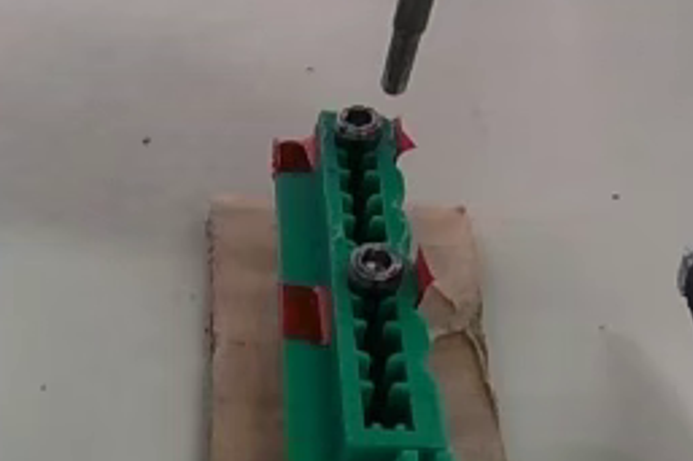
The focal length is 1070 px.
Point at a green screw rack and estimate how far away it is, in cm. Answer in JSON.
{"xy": [362, 411], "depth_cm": 9.2}
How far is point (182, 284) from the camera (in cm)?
11.7
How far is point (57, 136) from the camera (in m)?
0.134
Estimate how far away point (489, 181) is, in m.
0.131
